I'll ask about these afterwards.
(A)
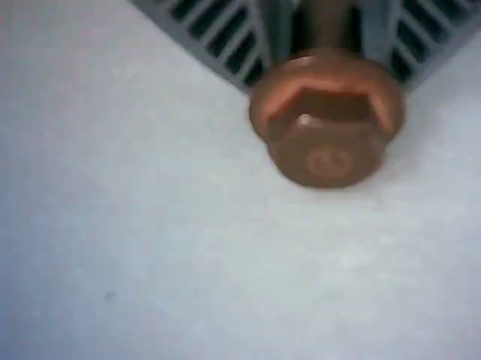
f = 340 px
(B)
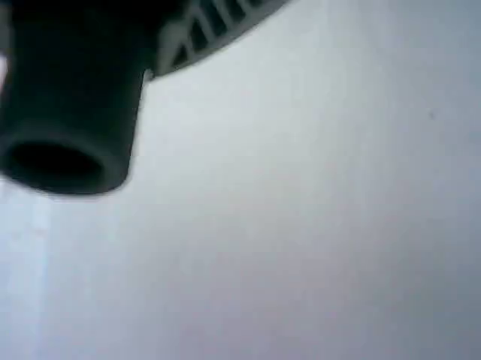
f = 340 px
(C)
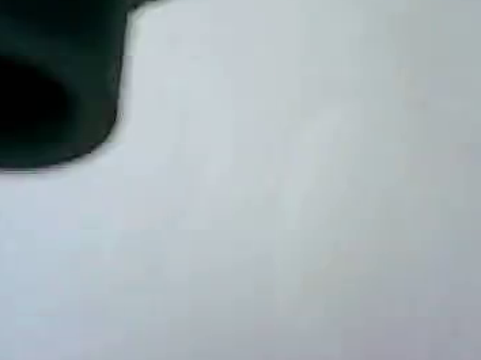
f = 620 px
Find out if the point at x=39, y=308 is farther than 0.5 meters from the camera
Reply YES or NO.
NO
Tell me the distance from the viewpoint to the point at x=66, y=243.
0.274 meters
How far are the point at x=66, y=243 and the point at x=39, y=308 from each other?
0.030 meters
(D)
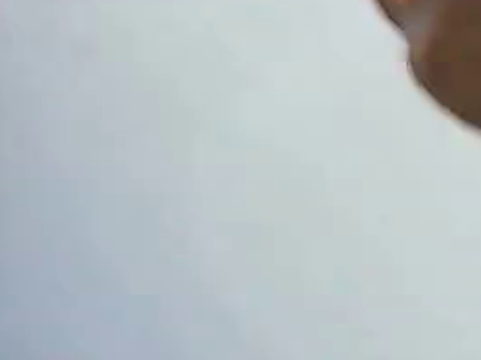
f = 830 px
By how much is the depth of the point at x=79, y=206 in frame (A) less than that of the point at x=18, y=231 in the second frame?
0.098 meters
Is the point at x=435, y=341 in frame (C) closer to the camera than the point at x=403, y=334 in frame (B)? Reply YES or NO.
NO
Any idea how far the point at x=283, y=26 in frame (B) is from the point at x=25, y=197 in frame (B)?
0.195 meters
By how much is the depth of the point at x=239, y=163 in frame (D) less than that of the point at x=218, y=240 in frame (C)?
0.044 meters
